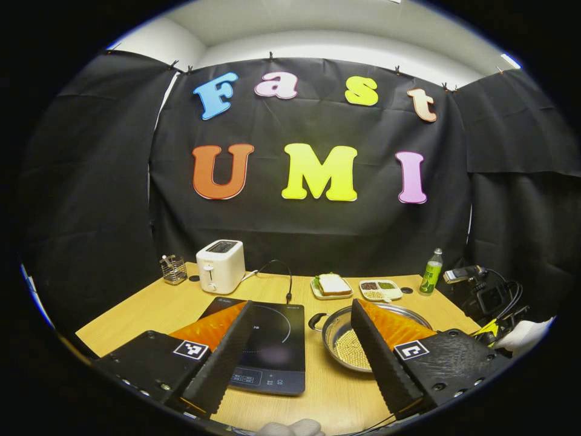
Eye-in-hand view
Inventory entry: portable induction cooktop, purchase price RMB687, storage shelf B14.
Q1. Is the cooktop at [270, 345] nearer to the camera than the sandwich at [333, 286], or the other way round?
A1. The cooktop.

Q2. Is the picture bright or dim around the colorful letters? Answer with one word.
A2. Bright

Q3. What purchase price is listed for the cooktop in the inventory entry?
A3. RMB687

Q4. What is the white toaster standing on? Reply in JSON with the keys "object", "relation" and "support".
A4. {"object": "white toaster", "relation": "on", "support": "wooden table"}

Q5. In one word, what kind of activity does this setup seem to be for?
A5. Cooking

